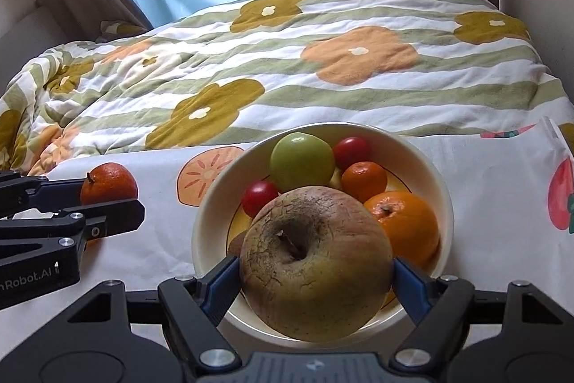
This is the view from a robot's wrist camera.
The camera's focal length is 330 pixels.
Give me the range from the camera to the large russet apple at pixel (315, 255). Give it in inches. 4.6 inches from the camera.
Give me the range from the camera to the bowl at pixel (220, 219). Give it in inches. 11.0 inches from the camera.
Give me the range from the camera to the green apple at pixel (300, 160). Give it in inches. 10.4 inches from the camera.
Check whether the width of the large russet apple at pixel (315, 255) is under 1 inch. no
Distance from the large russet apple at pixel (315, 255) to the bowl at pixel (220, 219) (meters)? Just about 0.181 meters.
